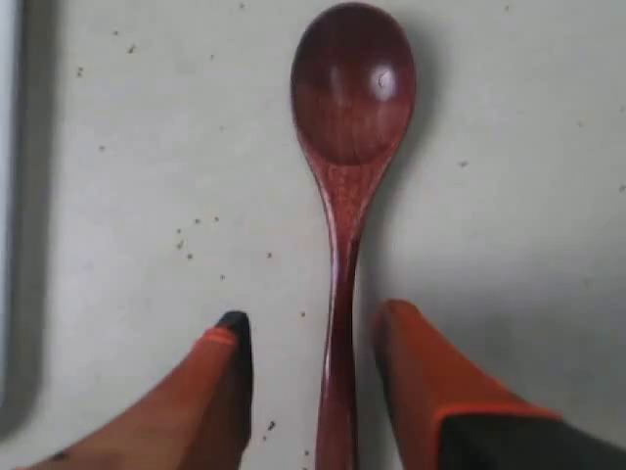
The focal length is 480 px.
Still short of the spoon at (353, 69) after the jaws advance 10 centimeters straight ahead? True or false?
False.

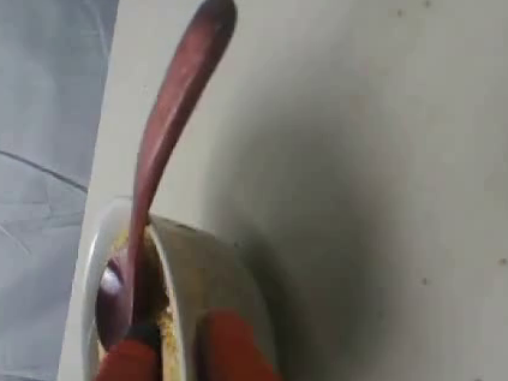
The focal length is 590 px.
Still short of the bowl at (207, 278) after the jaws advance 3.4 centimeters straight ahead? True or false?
True.

